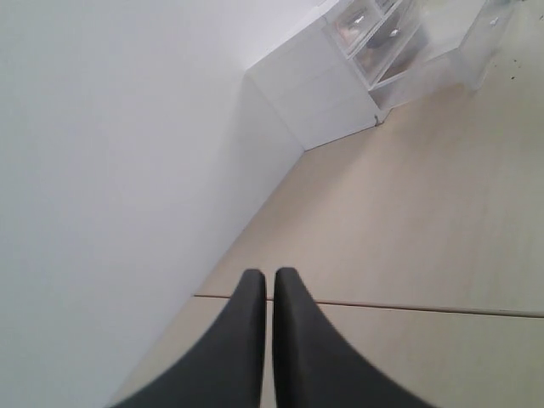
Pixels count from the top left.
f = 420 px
Of the spot at (380, 352) and the spot at (213, 355), which has the smaller depth?
Answer:
The spot at (213, 355).
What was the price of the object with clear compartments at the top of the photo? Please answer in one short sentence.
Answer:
The price cannot be determined from the photo.
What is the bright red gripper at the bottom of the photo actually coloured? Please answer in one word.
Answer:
Black
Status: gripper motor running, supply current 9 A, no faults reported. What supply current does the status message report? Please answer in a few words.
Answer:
9 A
what is distance of the spot @ (319, 89) to the camera
(in inches)
Answer:
28.1 inches.
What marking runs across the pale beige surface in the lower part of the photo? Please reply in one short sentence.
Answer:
A thin, dark line resembling a seam runs across the surface.
Roughly how far is the spot at (213, 355) from the spot @ (319, 89) in the actual scene? (in inches)
Answer:
26.6 inches.
